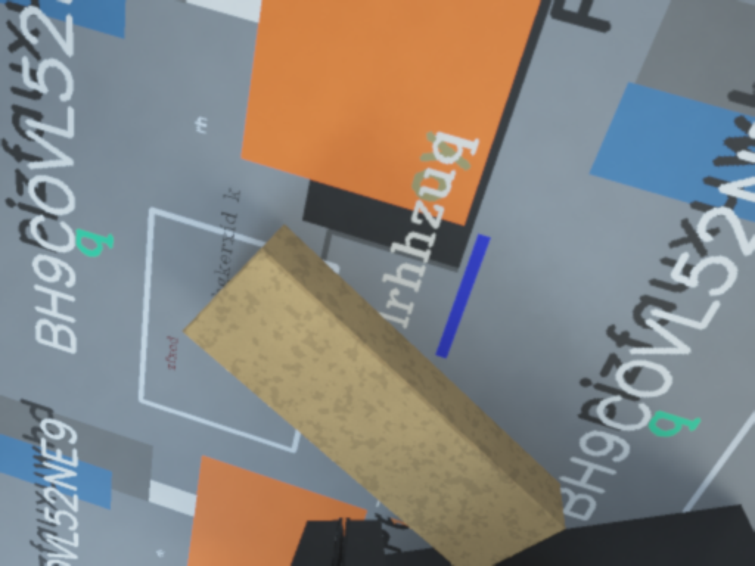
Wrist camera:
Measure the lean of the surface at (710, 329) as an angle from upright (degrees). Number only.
90
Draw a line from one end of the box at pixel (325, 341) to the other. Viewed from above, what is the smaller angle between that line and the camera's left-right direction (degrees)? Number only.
44
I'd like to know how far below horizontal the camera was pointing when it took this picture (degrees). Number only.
62
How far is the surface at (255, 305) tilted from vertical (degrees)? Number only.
90
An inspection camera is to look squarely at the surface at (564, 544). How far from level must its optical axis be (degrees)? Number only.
0
